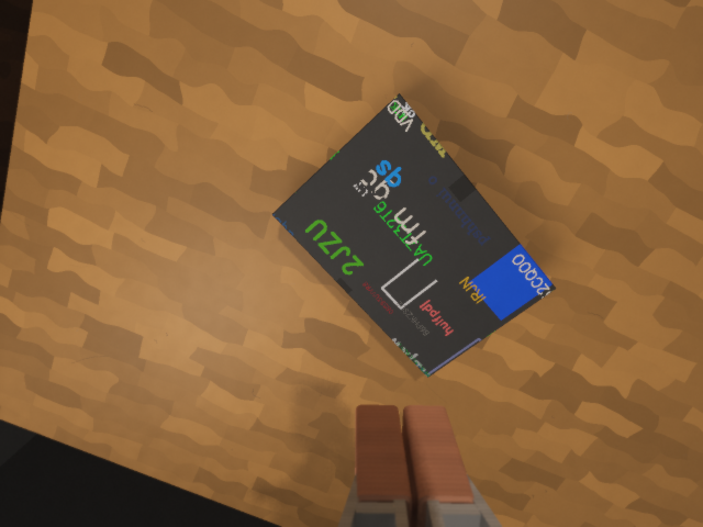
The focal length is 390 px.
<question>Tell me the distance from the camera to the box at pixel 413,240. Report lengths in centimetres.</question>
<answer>27.3 cm</answer>
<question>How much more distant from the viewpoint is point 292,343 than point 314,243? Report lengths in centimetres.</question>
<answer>7.2 cm</answer>
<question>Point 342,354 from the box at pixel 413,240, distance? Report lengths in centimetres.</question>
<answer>13.3 cm</answer>
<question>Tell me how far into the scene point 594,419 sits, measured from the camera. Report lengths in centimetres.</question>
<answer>35.6 cm</answer>
